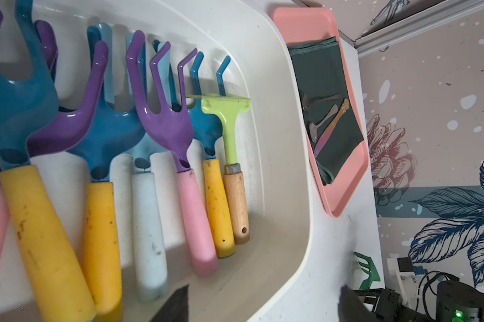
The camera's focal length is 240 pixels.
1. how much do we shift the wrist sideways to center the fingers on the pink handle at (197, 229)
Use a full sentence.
Relative to the jaws, the side-to-side position of the pink handle at (197, 229) is 0.064 metres to the left.
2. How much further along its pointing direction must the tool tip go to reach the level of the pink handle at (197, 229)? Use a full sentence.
The forward distance from the fingertips along the tool axis to the pink handle at (197, 229) is 0.118 metres.
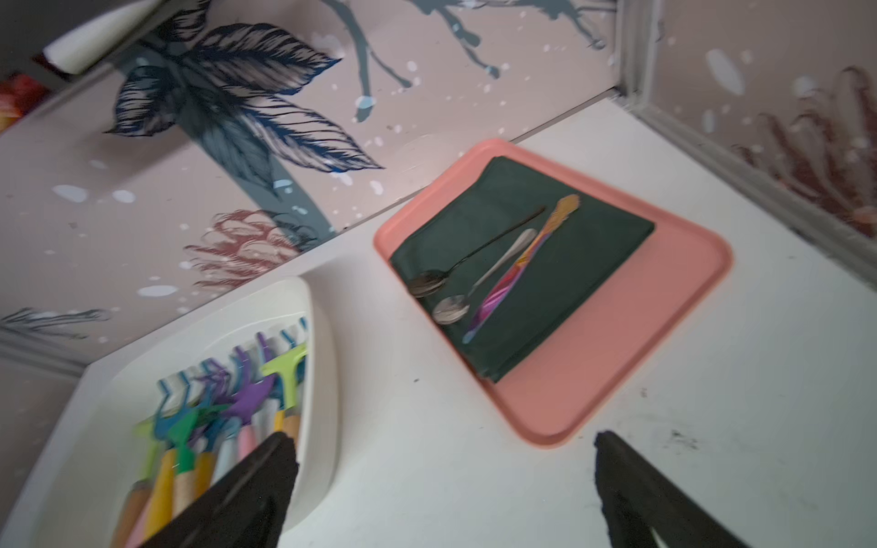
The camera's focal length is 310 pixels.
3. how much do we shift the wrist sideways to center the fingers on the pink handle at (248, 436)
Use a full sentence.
Relative to the jaws, the side-to-side position of the pink handle at (248, 436) is 0.229 metres to the left.
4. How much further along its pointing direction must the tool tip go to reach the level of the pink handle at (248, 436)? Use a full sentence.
The forward distance from the fingertips along the tool axis to the pink handle at (248, 436) is 0.179 metres.
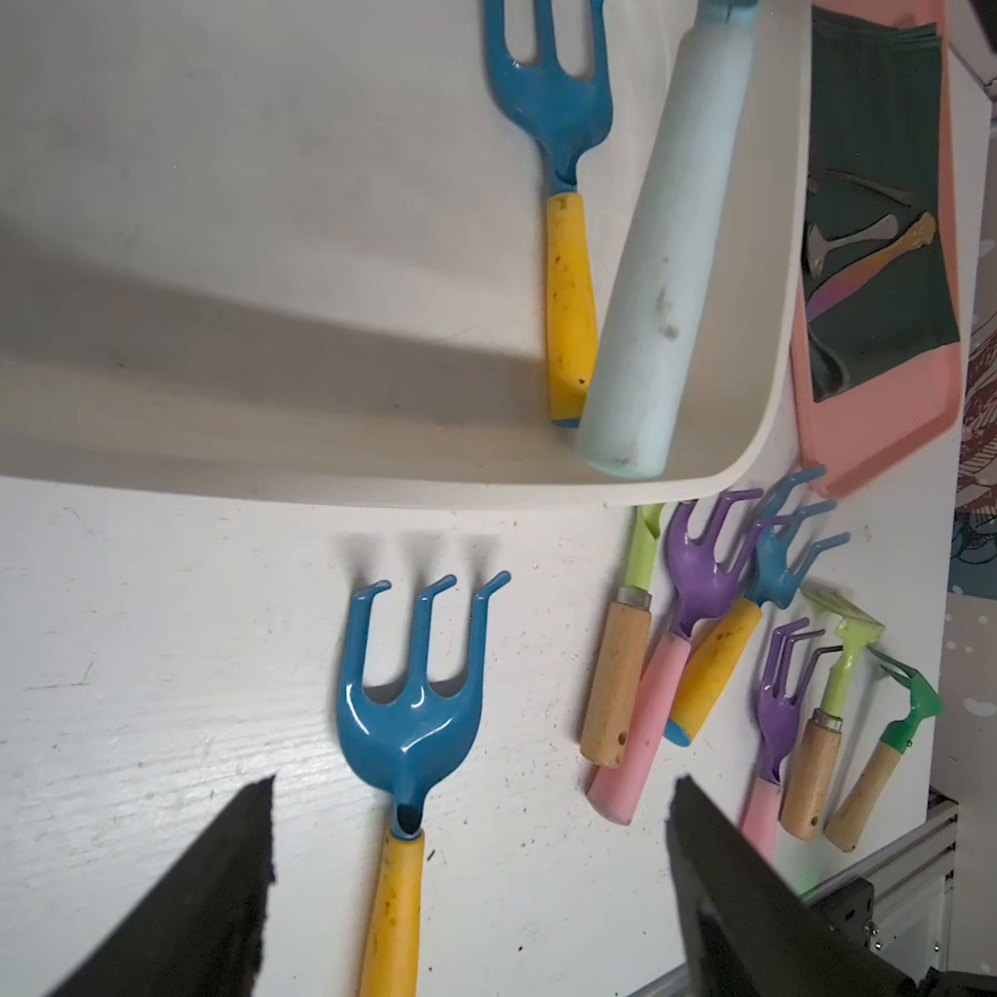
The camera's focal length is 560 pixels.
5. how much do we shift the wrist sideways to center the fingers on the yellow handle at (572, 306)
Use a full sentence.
Relative to the jaws, the side-to-side position of the yellow handle at (572, 306) is 0.048 metres to the right.
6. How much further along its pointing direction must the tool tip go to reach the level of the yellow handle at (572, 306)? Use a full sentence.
The forward distance from the fingertips along the tool axis to the yellow handle at (572, 306) is 0.208 metres.
